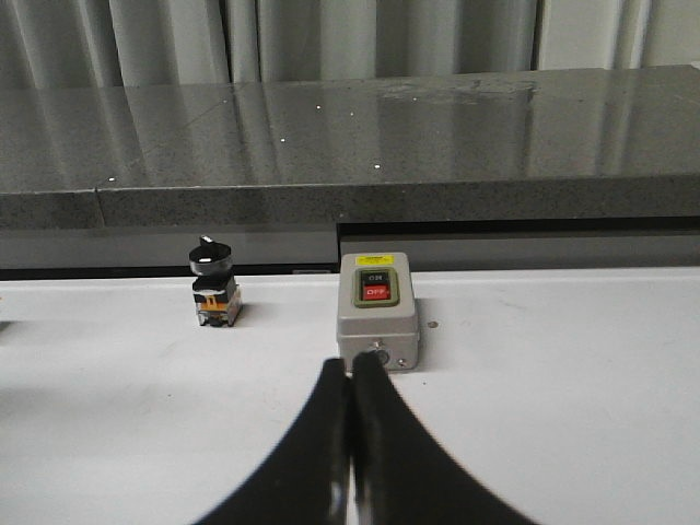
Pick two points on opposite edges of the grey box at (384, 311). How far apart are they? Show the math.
Real span ≈ 5.6 cm
Edge pixels: (338, 311), (417, 311)
Span in the image = 417 - 338 = 79 px
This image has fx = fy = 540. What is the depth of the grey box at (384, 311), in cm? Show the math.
Distance = focal length * real span / span in the image = 540 * 5.6 / 79 = 38.3 cm
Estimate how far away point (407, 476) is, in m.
0.070
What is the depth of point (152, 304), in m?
0.503
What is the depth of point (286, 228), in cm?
52.9
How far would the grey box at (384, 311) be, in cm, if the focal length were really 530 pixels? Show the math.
Distance = focal length * real span / span in the image = 530 * 5.6 / 79 = 37.6 cm
